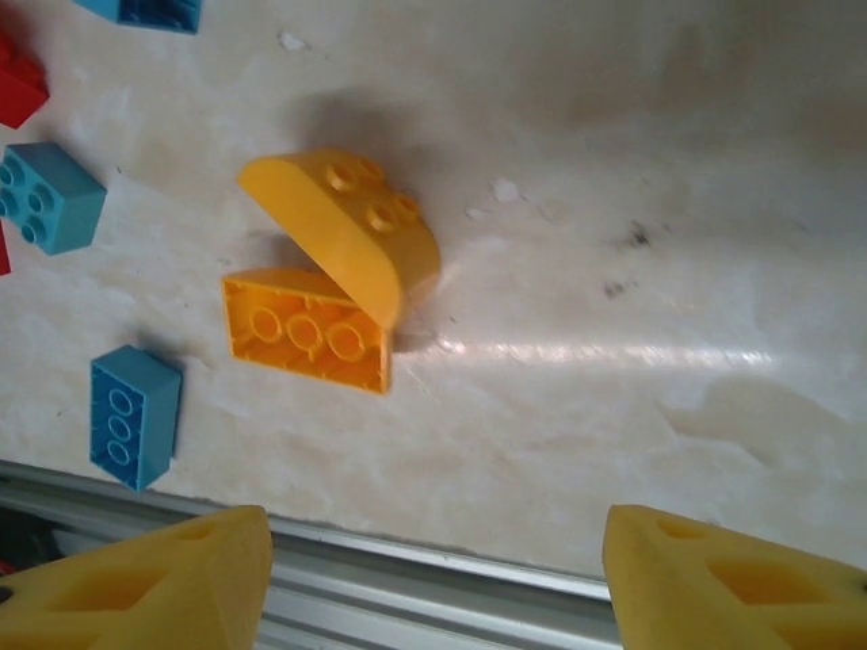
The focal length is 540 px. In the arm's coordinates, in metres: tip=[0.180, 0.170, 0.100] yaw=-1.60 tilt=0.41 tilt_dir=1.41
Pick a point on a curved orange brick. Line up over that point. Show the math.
Curved orange brick: at (346, 224)
Going straight down, the gripper lands at: (548, 339)
Offset right in the image ≈ -0.052 m
Offset up in the image ≈ 0.039 m
Image right, in the arm's axes = (cos(yaw), sin(yaw)) = (cos(-1.60), sin(-1.60)) = (-0.029, -1.000)
Image up, in the arm's axes = (-sin(yaw), cos(yaw)) = (1.000, -0.029)
Move = offset right · image right + offset up · image up = -0.052 · (-0.029, -1.000) + 0.039 · (1.000, -0.029) = (0.041, 0.051) m
Target = tip + move = (0.180, 0.170) + (0.041, 0.051) = (0.221, 0.221) m
Distance to move = √(0.041² + 0.051²) = 0.065 m
Lined up to begin with (within 0.02 m)? 0.065 ≥ 0.02, so no
